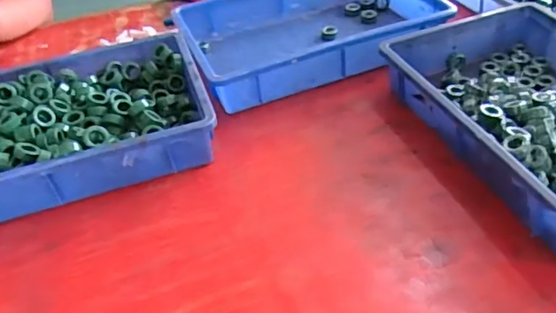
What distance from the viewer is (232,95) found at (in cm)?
80.1

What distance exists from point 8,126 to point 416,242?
0.56 metres

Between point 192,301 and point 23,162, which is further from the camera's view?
point 23,162

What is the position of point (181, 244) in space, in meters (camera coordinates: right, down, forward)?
(-0.114, 0.104, 0.618)

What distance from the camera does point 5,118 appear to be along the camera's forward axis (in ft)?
2.40

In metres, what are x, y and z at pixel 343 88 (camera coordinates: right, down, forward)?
(0.108, -0.113, 0.850)

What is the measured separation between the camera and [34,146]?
2.278 ft

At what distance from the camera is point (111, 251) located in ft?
2.01

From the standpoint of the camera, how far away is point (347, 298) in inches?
21.08

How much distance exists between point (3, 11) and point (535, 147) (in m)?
1.00

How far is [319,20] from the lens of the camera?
1.01 meters

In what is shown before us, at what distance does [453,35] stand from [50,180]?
618 mm

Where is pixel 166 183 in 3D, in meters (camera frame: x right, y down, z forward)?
(-0.152, 0.038, 0.715)

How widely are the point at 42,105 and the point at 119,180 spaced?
0.17m

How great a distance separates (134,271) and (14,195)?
7.85 inches

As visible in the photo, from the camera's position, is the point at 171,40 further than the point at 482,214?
Yes

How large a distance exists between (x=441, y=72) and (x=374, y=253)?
37.5 cm

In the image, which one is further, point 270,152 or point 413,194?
point 270,152

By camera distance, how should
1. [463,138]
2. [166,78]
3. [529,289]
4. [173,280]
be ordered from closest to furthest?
[529,289]
[173,280]
[463,138]
[166,78]

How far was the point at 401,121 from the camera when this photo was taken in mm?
753

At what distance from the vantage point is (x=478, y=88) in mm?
726

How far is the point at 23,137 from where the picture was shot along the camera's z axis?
0.71m

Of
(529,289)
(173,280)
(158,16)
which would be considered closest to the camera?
(529,289)
